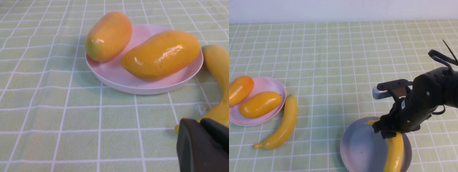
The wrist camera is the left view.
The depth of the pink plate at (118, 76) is 33.5 centimeters.
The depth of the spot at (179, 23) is 46.7 centimeters.
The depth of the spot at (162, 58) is 28.8 centimeters.
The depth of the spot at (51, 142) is 25.2 centimeters.
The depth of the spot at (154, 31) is 42.7 centimeters.
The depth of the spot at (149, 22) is 47.5 centimeters.
